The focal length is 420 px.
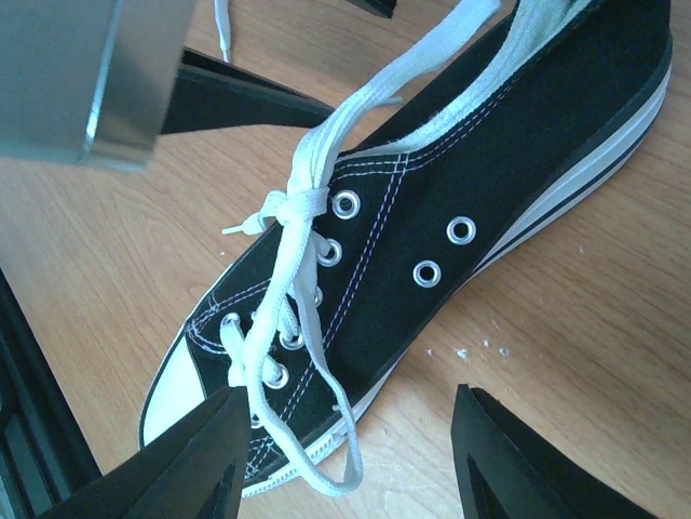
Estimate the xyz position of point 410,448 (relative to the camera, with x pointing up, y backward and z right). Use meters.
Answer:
(-0.074, -0.165, 0.025)

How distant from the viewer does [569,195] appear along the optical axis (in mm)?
137

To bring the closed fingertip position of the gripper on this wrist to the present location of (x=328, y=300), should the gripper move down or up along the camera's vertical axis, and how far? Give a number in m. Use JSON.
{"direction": "up", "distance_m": 0.019}

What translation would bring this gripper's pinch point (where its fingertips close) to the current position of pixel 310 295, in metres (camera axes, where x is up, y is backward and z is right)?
(0.021, -0.049, -0.013)

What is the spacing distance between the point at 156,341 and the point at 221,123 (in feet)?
0.544

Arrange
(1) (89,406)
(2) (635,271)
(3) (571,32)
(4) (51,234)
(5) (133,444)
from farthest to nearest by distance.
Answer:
(4) (51,234), (1) (89,406), (5) (133,444), (2) (635,271), (3) (571,32)

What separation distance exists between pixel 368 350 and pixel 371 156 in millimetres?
66

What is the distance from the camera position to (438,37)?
117 mm

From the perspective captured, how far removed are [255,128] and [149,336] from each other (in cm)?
13.6

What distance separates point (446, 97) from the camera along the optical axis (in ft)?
0.468

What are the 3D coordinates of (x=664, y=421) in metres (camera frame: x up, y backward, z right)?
(-0.050, -0.129, 0.098)

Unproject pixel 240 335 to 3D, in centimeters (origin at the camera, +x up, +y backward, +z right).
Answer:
(-3.0, -16.7, -4.2)

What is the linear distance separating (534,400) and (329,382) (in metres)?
0.072

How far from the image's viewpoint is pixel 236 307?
17.9 centimetres

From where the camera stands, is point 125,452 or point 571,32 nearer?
point 571,32

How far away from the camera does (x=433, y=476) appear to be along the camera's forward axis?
159 mm

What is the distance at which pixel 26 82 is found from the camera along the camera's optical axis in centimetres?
4.7

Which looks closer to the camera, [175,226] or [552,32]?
[552,32]

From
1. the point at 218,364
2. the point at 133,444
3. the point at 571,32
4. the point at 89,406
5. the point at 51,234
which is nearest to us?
the point at 571,32

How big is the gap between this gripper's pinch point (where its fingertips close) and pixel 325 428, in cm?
6.7

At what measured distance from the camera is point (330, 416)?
15.3 cm

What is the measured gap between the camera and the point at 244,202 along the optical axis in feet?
0.750

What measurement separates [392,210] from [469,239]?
2.6 centimetres

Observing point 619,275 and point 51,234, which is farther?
point 51,234

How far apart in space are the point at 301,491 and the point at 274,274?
0.109 meters

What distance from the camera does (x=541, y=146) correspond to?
126mm

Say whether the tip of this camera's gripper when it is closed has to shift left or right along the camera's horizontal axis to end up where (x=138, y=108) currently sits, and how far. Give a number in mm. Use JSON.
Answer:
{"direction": "left", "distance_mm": 29}
